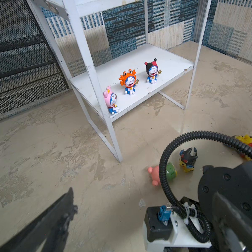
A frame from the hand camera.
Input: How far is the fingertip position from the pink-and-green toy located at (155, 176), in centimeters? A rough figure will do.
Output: 25 cm
